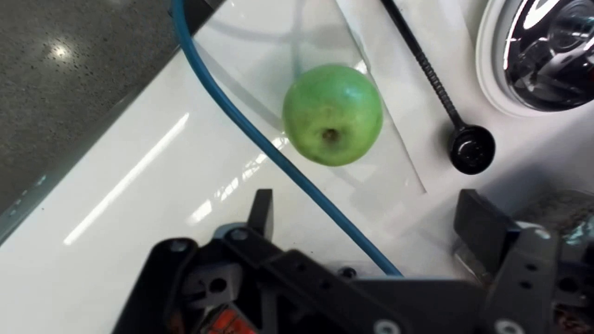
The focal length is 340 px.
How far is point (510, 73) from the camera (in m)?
0.254
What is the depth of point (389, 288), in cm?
9.3
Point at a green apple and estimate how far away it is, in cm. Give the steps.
Pixel: (332, 114)
Endpoints: (282, 115), (382, 115)
Size in the image = 382 - 282 = 100 px
Real size ≈ 6.8 cm
Distance from the camera = focal length * real size / size in the image = 340 * 6.8 / 100 = 23.1 cm
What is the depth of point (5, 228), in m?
0.313
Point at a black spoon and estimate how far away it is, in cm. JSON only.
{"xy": [471, 144], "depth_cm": 29.1}
